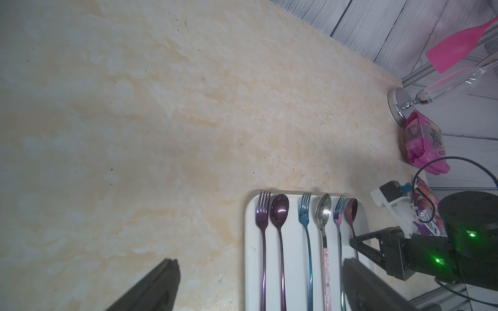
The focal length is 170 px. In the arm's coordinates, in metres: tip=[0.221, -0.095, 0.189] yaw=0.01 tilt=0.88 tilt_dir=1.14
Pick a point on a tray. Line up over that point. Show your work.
Tray: at (249, 242)
Where the gripper would land: (194, 233)
Gap right in the picture ≈ 0.083 m
Gap up in the picture ≈ -0.015 m
Picture right, in the arm's axes = (cos(yaw), sin(yaw)) = (cos(0.01), sin(0.01)) = (1.000, 0.010)
Picture up, in the arm's axes = (-sin(yaw), cos(yaw)) = (-0.010, 1.000)
Move = gap right × picture right + gap up × picture up = 0.083 × (1.000, 0.010) + (-0.015) × (-0.010, 1.000) = (0.083, -0.014) m
Target = tip + move = (0.221, -0.095) + (0.083, -0.014) = (0.304, -0.109) m
Distance to move = √(0.083² + (-0.014)²) = 0.084 m
Lined up before the move (within 0.02 m)? 0.084 ≥ 0.02, so no
